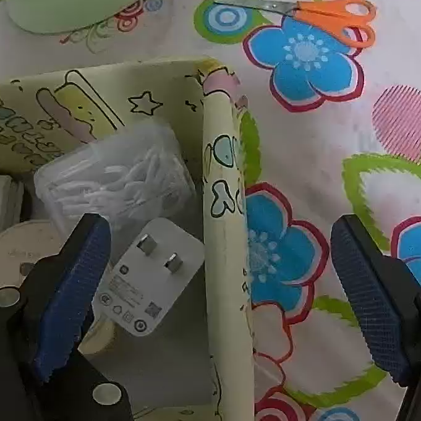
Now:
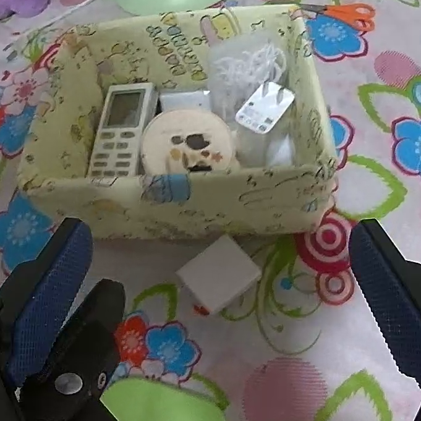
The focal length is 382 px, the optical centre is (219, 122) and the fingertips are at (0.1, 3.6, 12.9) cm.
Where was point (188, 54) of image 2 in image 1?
[40, 141]
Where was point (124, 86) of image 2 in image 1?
out of view
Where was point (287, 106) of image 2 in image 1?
[190, 277]
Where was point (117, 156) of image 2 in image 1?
out of view
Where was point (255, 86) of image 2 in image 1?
[136, 227]
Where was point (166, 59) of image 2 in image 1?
[11, 148]
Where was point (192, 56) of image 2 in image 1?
[48, 143]
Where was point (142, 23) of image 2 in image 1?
out of view
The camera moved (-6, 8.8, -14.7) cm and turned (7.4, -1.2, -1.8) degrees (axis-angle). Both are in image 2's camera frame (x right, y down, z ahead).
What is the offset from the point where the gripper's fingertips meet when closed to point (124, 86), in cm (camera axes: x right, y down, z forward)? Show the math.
In image 1: out of view, so can't triangulate
Depth by eye ≈ 34.3 cm
Right of the camera ≈ -8.8 cm
Down from the camera ≈ -3.3 cm
From the fingertips = (right, down, depth) - fingertips = (-8.8, -3.3, 34.3) - (0.1, 3.6, 12.9) = (-8.9, -6.9, 21.4) cm
Would closing now pinch that exact spot? no
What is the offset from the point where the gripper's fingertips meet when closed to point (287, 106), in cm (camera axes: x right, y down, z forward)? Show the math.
In image 1: (190, 277)
Lens distortion: significant, but it mostly cancels in the depth
With the camera's turn undone = (190, 277) rotated by (-7.4, 1.2, 1.8) degrees = (190, 337)
Shift in y = 337 - 106 = 231 px
Pixels from centre = 337 - 122 = 215 px
Depth = (focal length · move down - pixels from centre · move ahead) / shift = (382 · 8.8 - 215 · (-14.7)) / 231 = (3361.6 - (-3160.5)) / 231 = 6522.1 / 231 = 28.2 cm
Right of the camera = (x - centre x) · depth / focal length = (287 - 219) · 28.2 / 382 = 5.0 cm
Down from the camera = (y - centre y) · depth / focal length = (106 - 122) · 28.2 / 382 = -1.2 cm
From the fingertips = (right, down, depth) - fingertips = (5.0, -1.2, 28.2) - (0.1, 3.6, 12.9) = (4.9, -4.8, 15.3) cm
Would closing now pinch that exact spot? no
